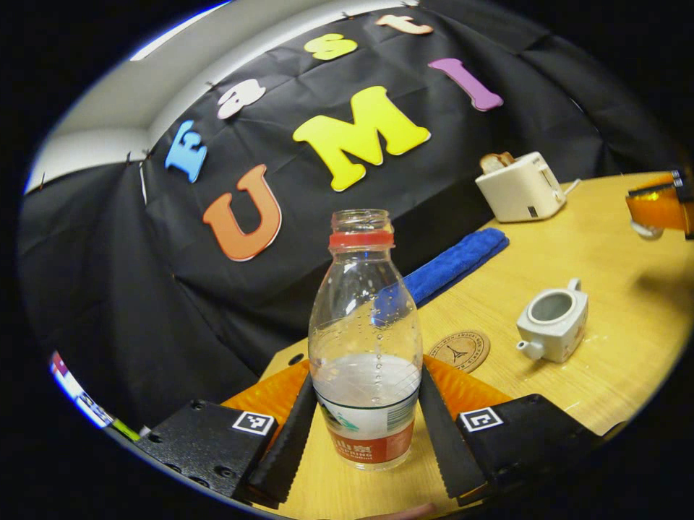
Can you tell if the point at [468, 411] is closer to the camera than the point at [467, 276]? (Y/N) Y
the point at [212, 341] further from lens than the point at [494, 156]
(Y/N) Y
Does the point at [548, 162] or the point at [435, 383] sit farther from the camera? the point at [548, 162]
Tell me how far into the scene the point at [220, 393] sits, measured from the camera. 0.549 metres
